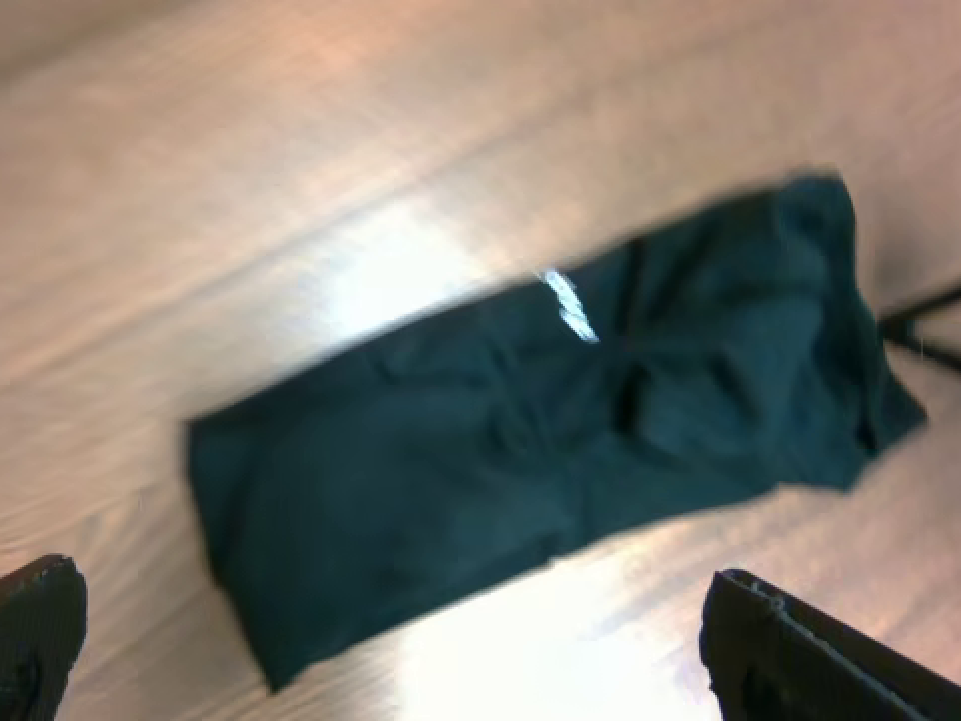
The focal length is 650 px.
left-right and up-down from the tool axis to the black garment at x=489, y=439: 53 mm to the right; 132 mm down
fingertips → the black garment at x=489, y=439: 284 mm
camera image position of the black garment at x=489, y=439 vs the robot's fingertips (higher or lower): higher
